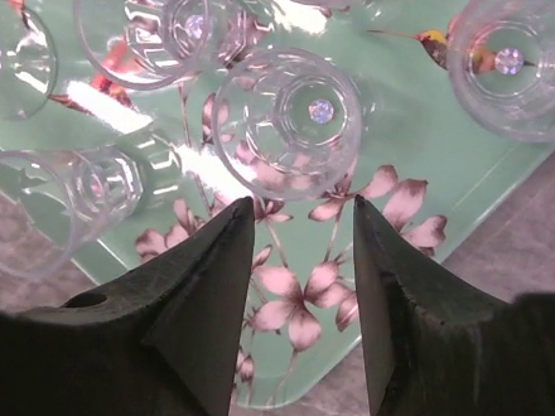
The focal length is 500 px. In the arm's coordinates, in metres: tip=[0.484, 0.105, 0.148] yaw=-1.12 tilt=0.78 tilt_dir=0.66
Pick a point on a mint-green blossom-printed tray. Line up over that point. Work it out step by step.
Mint-green blossom-printed tray: pixel (437, 170)
Going straight down, the gripper lands at: (358, 154)
Gap right in the image ≈ 0.042 m
Gap up in the image ≈ -0.008 m
Image right, in the arm's axes = (cos(yaw), sin(yaw)) = (cos(-1.12), sin(-1.12)) = (0.436, -0.900)
Image up, in the arm's axes = (-sin(yaw), cos(yaw)) = (0.900, 0.436)
Move = gap right × image right + gap up × image up = 0.042 × (0.436, -0.900) + (-0.008) × (0.900, 0.436) = (0.011, -0.041) m
Target = tip + move = (0.484, 0.105) + (0.011, -0.041) = (0.495, 0.064) m
Length of the move = √(0.011² + (-0.041)²) = 0.042 m
Lined up before moving (within 0.02 m)? 0.042 ≥ 0.02, so no
